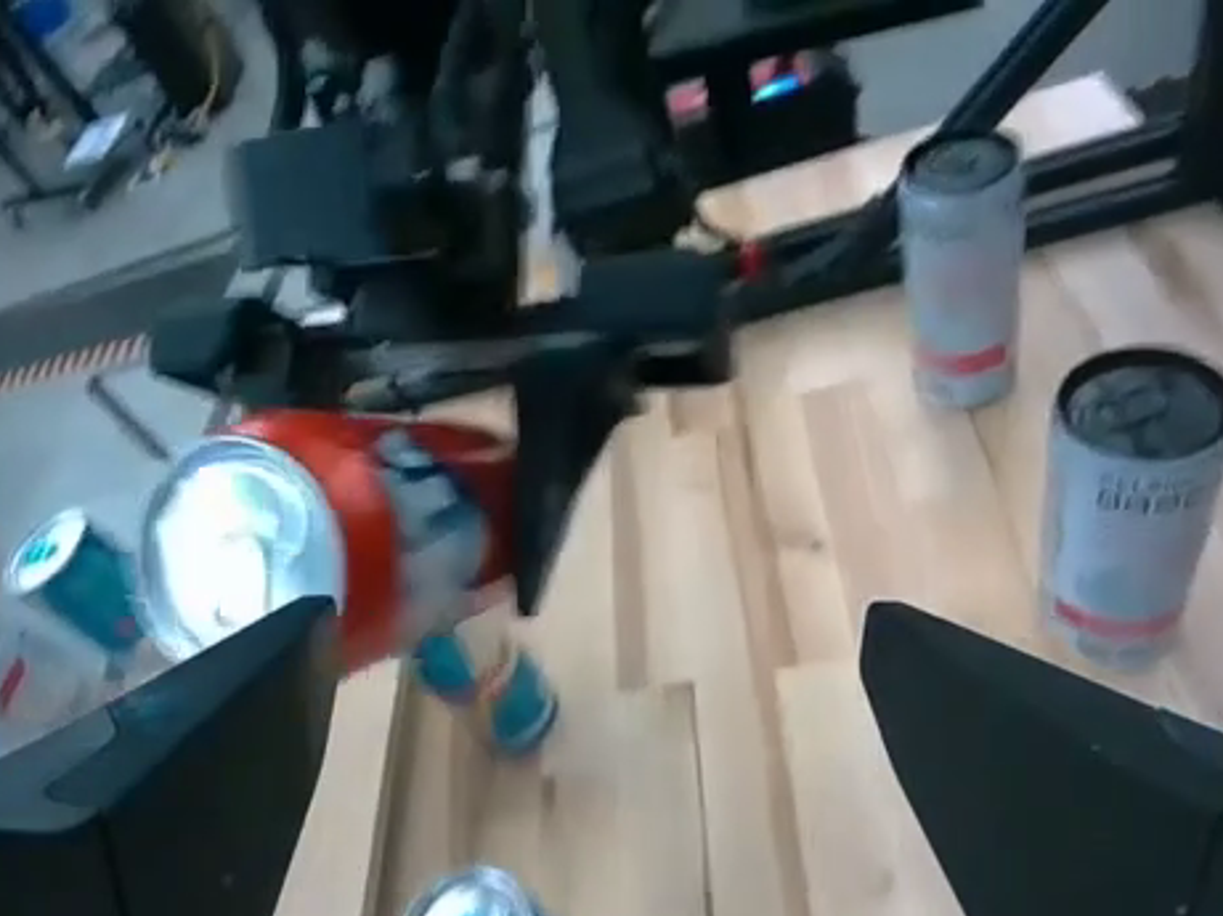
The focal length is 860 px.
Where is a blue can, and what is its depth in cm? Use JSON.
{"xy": [72, 566], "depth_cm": 45.3}
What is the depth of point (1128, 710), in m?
0.074
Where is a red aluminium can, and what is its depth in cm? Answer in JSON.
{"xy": [338, 505], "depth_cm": 18.1}
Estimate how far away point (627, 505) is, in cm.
56.6
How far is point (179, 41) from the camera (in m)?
3.867
